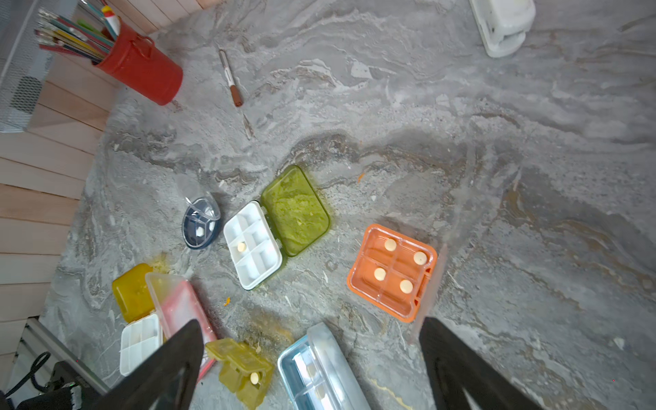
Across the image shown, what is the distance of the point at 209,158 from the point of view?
0.392m

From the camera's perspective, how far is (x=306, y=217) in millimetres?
287

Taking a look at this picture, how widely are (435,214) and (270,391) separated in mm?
256

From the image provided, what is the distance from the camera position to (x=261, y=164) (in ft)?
1.111

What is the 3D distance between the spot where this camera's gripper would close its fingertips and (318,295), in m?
0.172

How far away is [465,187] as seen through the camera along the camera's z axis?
223 millimetres

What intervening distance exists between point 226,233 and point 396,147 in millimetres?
241

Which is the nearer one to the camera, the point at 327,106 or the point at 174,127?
the point at 327,106

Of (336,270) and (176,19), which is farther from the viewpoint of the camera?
(176,19)

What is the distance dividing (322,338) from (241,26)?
1.671 feet

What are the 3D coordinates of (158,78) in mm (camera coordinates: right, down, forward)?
(-307, -226, 450)

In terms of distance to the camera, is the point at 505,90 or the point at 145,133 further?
the point at 145,133

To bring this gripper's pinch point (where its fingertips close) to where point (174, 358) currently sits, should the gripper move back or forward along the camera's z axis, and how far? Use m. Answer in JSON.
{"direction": "back", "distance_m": 0.020}

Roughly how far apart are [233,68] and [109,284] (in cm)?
44.5

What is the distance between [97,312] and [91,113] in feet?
1.608

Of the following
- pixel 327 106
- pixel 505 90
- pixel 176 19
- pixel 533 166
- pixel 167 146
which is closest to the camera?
pixel 533 166

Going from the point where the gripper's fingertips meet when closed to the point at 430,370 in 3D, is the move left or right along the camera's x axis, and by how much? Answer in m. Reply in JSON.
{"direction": "right", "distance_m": 0.044}

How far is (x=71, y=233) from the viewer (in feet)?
1.799

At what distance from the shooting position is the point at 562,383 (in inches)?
6.63

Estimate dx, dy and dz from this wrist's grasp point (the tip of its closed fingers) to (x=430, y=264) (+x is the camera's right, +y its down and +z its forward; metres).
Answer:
(0.106, 0.003, 0.115)

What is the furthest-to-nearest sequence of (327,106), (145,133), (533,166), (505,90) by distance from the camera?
(145,133), (327,106), (505,90), (533,166)

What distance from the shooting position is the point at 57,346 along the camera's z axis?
46.3 cm

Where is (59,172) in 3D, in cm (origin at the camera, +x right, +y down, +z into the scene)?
(-63.5, -6.9, 57.0)

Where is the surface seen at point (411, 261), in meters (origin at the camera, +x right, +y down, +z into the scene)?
(0.093, 0.053, 0.220)

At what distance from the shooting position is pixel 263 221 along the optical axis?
0.296 m

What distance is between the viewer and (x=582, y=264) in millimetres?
178

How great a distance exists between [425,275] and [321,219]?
0.124 metres
